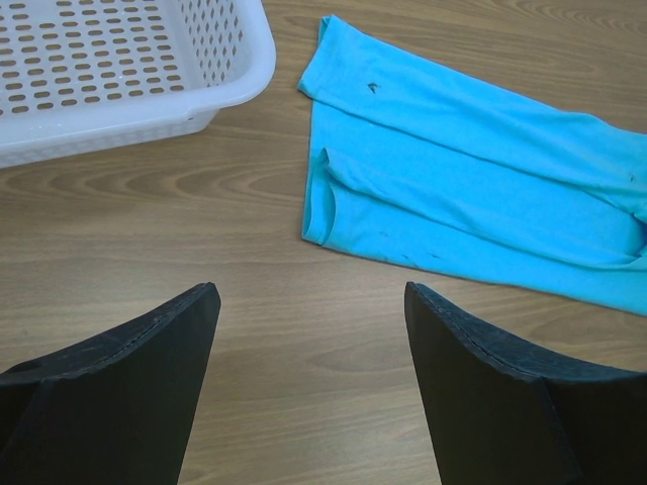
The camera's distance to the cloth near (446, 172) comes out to 38.3 centimetres.
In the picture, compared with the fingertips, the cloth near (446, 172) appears higher.
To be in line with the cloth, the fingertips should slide 12.3 centimetres to the right.
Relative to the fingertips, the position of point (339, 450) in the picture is lower.
